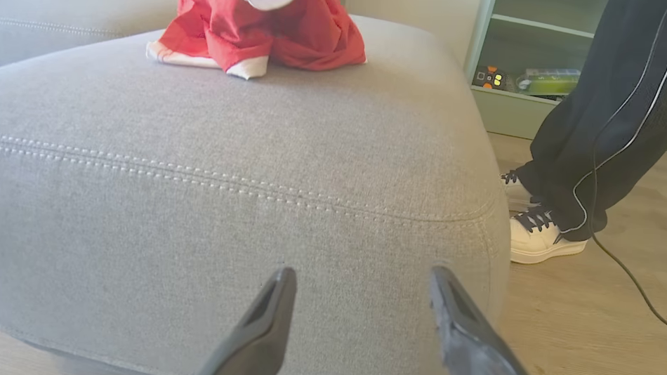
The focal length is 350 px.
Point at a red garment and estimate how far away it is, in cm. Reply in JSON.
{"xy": [304, 33], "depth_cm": 32.7}
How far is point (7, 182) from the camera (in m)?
0.248
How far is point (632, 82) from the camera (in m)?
0.569
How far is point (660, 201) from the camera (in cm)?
118.2
